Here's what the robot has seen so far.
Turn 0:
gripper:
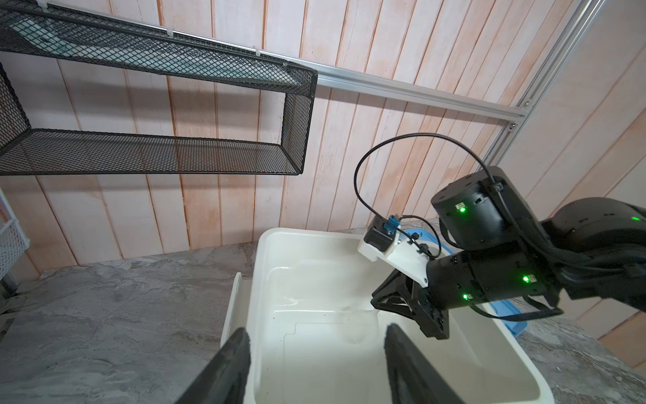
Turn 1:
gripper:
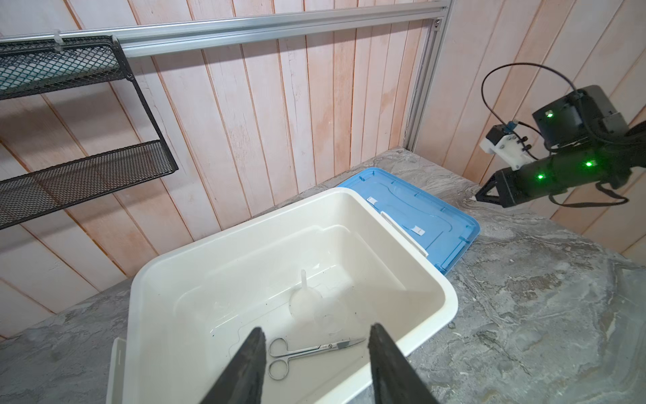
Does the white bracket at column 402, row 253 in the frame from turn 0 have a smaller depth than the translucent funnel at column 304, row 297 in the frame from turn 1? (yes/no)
Yes.

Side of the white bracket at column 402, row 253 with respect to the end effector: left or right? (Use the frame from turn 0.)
right

